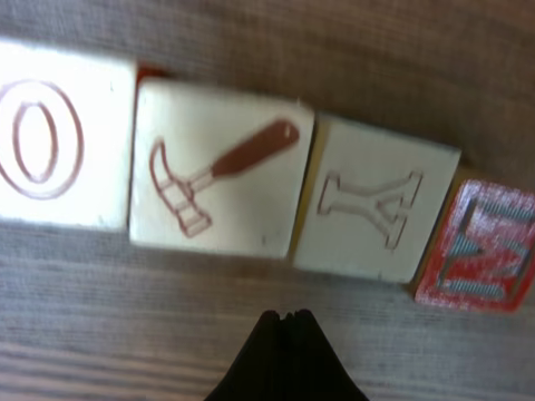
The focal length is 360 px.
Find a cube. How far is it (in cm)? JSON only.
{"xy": [379, 177], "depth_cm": 7.2}
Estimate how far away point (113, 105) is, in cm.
5.9
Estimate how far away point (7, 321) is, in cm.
9.9
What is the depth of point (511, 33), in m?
0.097
